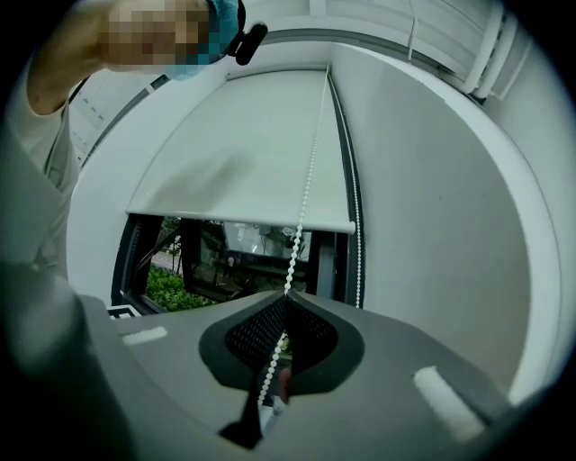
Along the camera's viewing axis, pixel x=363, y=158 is two hundred fifty-eight millimetres out.
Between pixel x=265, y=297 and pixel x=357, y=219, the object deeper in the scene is pixel x=357, y=219.
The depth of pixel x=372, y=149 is two hundred fifteen millimetres.
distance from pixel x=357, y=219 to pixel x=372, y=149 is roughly one hundred forty millimetres
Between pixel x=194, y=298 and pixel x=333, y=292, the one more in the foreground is pixel x=333, y=292.
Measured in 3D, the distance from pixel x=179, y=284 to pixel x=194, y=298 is two hundred nineteen millimetres.
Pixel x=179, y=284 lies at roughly eight hundred seven millimetres from the camera.
